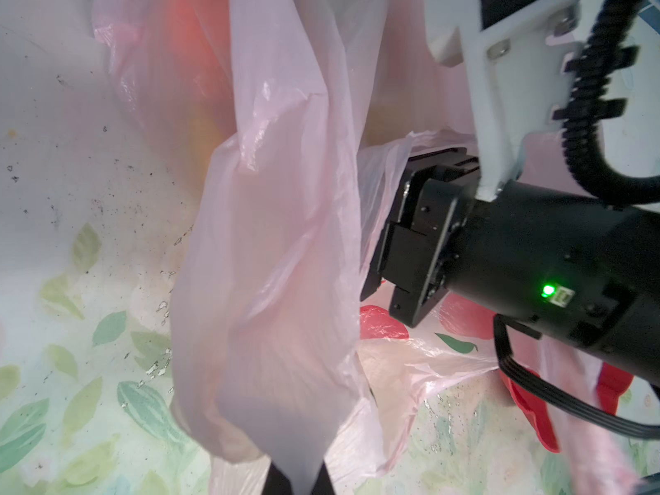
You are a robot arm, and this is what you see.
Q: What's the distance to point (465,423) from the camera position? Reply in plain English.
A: The camera is separated from point (465,423) by 0.329 m.
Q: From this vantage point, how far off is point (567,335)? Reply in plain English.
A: Along the camera's viewing axis, point (567,335) is 0.114 m out.
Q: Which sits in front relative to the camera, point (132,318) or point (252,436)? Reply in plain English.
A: Looking at point (132,318) and point (252,436), what sits nearer the lens is point (252,436).
